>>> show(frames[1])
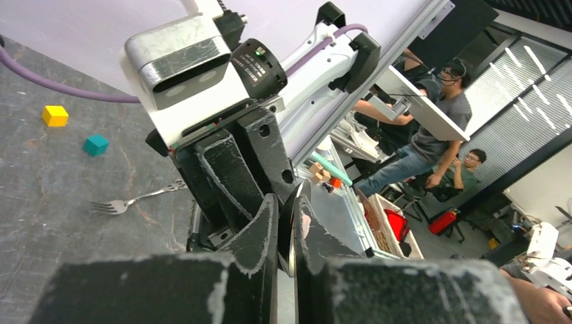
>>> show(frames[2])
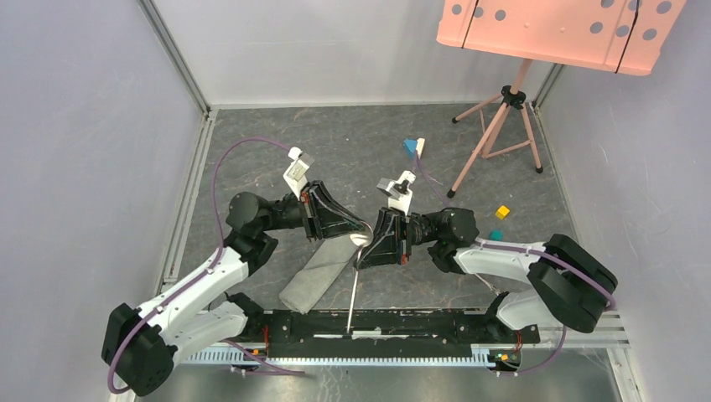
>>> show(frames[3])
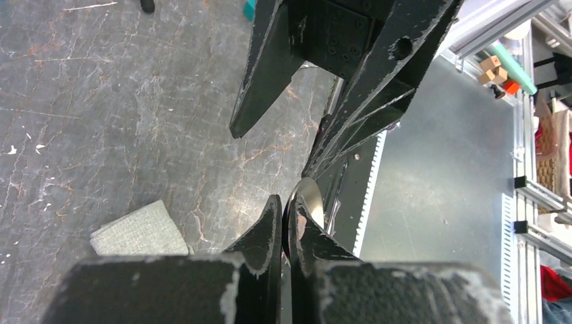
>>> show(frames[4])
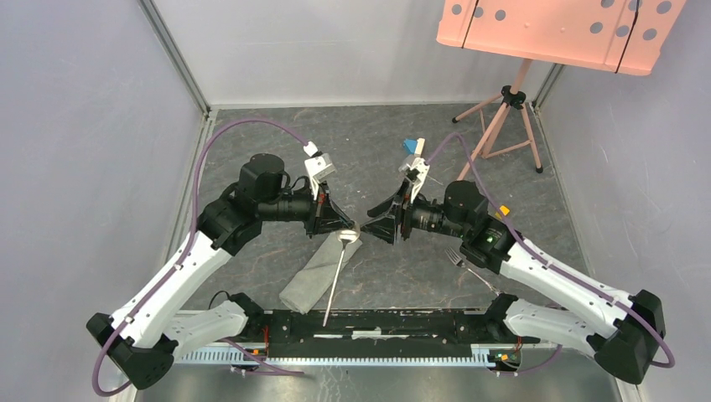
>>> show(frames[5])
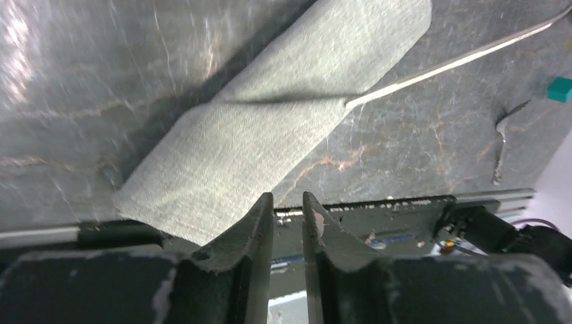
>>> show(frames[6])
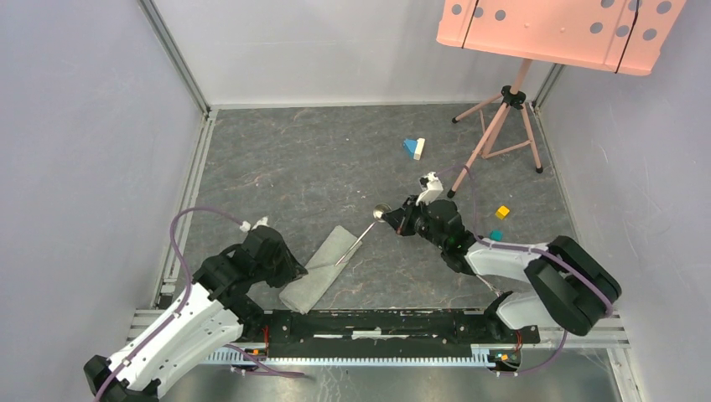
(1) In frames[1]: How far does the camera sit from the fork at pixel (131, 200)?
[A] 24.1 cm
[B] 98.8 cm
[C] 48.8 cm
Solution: C
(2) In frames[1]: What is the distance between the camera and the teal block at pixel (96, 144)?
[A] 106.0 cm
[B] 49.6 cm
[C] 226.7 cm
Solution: B
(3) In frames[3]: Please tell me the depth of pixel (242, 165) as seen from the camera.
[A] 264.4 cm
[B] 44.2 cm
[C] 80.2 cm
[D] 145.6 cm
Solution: B
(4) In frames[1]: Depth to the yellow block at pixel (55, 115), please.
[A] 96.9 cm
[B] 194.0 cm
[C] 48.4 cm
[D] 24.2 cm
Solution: C
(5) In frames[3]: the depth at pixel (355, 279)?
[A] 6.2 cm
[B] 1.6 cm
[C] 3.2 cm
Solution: C
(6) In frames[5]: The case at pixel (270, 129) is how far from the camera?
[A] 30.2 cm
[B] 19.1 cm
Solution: B
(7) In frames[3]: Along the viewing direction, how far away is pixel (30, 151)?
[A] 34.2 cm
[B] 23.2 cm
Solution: A
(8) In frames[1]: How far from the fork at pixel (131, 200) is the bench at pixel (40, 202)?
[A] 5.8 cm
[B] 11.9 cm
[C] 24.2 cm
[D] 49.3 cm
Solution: B
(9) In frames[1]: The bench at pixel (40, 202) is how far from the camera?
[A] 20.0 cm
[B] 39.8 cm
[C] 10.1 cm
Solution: B
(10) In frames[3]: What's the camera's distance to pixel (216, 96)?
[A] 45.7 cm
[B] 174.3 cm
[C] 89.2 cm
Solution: A
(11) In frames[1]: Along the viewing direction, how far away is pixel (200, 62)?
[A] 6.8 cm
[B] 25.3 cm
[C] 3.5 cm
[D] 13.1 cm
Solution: D
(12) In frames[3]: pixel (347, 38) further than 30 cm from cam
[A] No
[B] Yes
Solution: A
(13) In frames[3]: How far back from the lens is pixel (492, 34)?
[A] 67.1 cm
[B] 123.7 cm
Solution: A
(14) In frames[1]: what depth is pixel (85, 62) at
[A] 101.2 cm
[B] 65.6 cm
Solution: B
